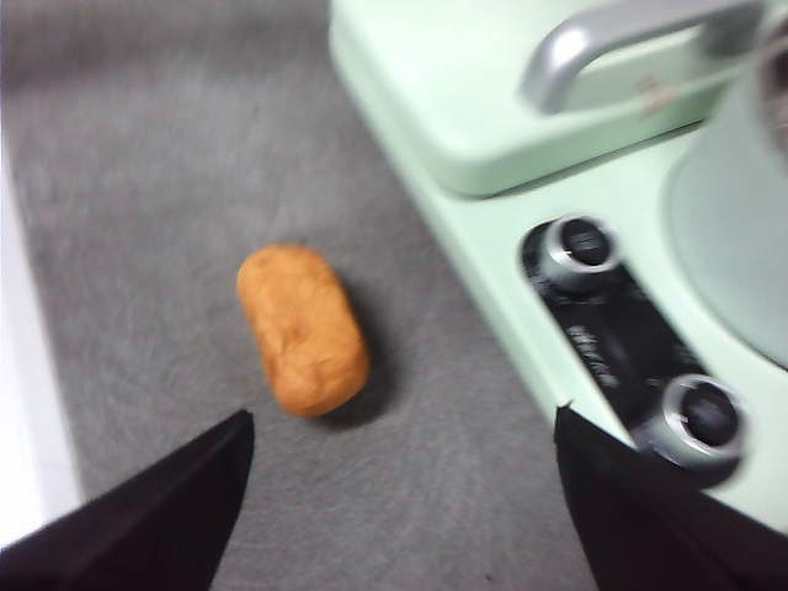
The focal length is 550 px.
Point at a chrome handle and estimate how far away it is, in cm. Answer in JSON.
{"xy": [608, 27], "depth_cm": 24.9}
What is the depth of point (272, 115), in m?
0.38
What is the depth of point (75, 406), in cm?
27.4
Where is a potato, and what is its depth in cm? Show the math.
Position in the image: (293, 301)
Edges: (259, 344), (349, 308)
Apparent span = √((349 - 259)² + (344 - 308)²) = 97 px
Actual span ≈ 4.5 cm
Depth = focal length · actual span / apparent span = 550 · 4.5 / 97 = 25.5 cm
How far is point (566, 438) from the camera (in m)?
0.11
